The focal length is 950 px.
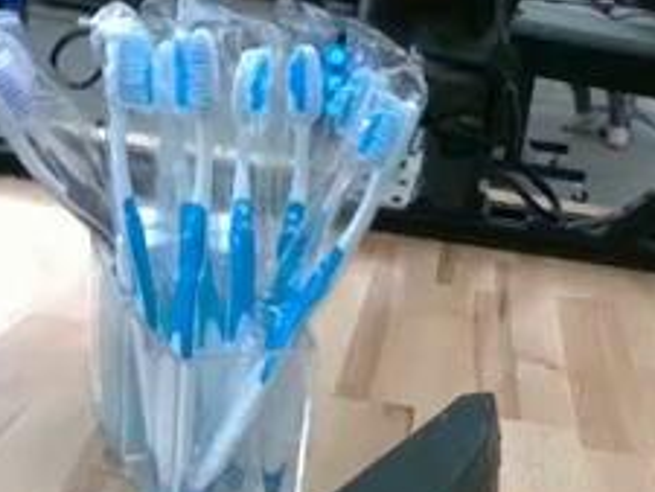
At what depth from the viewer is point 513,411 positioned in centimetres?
40.9

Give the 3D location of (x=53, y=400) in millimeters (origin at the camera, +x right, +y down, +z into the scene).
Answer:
(-103, 61, 402)

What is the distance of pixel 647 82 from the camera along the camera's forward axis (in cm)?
92.3

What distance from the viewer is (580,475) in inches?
14.38

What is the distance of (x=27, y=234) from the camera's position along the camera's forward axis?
54.0cm

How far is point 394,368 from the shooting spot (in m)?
0.436

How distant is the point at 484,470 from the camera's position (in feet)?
0.296

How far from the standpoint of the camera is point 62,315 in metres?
0.464

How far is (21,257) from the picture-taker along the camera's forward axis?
51.4cm

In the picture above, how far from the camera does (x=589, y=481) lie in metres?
0.361
